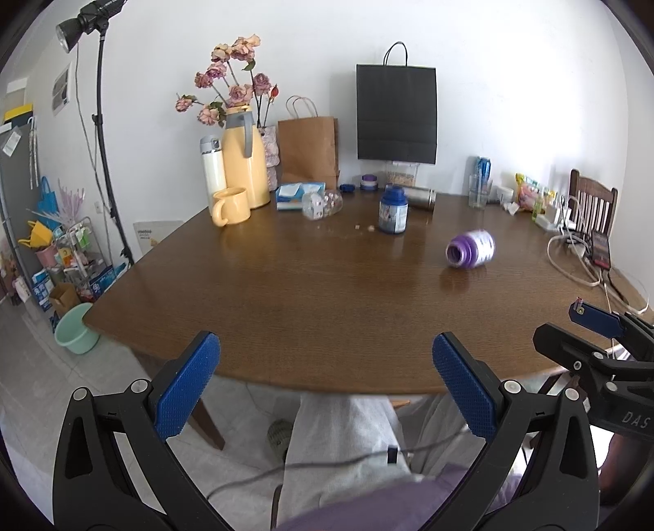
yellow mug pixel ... (230, 206)
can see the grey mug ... no
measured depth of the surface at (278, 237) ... 52.4 cm
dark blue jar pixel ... (393, 209)
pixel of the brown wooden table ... (286, 286)
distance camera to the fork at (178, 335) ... not visible
